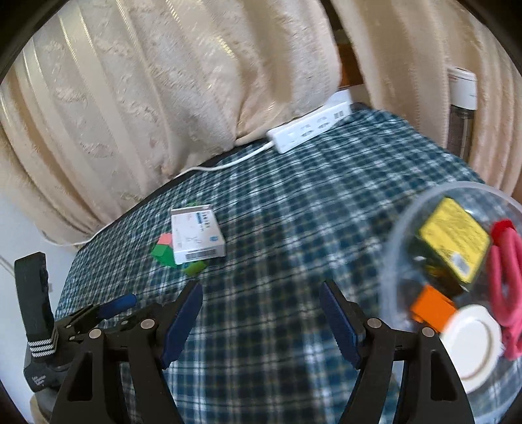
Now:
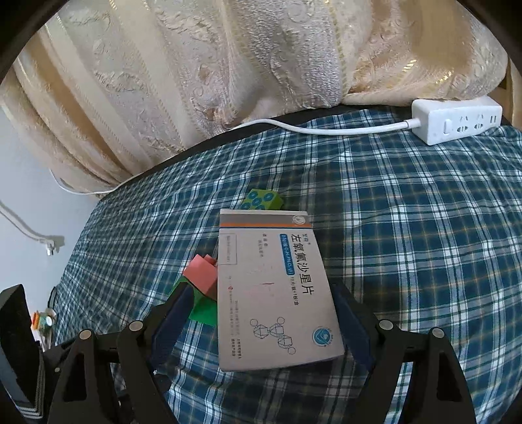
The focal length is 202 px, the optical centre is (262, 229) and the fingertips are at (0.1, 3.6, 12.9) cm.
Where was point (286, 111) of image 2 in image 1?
[204, 159]
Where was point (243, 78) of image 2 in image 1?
[176, 144]
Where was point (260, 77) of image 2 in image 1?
[185, 142]
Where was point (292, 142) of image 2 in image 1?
[208, 177]
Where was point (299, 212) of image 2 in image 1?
[205, 205]
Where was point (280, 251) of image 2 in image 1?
[196, 217]
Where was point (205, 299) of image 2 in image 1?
[168, 248]
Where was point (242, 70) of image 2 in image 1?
[174, 139]
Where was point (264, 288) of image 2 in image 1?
[189, 228]
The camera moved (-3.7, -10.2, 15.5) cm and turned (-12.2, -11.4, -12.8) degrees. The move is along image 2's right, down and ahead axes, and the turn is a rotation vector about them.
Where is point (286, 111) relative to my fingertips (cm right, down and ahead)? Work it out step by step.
Same point in image 1: (204, 159)
Lens distortion: too large to triangulate
Depth by eye ≈ 27.1 cm
Right of the camera ≈ 3.7 cm
Down from the camera ≈ -18.2 cm
Offset = (right, down, depth) − fingertips = (3.7, -18.2, 27.1) − (0.1, 3.6, 12.9) = (3.6, -21.8, 14.2) cm
Between the fingers? no
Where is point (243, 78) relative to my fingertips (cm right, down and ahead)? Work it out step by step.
Same point in image 1: (176, 144)
Lens distortion: too large to triangulate
Depth by eye ≈ 21.4 cm
Right of the camera ≈ -2.5 cm
Down from the camera ≈ -20.3 cm
Offset = (right, down, depth) − fingertips = (-2.5, -20.3, 21.4) − (0.1, 3.6, 12.9) = (-2.6, -23.9, 8.5) cm
Between the fingers? no
